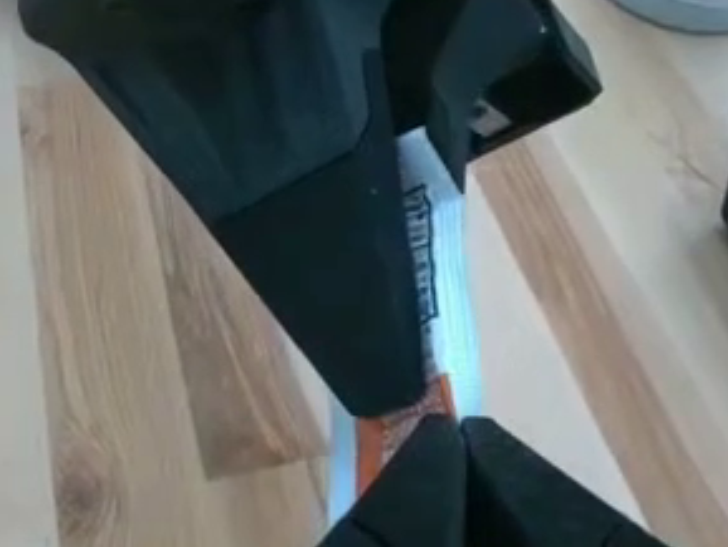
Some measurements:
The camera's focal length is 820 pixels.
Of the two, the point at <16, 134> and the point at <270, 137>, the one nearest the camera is the point at <270, 137>.
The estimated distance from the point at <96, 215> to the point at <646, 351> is 8.3 inches.
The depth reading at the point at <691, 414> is 11.2 inches.
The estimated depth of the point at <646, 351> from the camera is 11.8 inches.
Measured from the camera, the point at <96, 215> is 12.2 inches away.
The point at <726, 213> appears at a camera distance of 13.2 inches.
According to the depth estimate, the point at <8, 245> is 11.7 inches from the camera.
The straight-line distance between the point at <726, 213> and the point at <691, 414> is 3.8 inches.
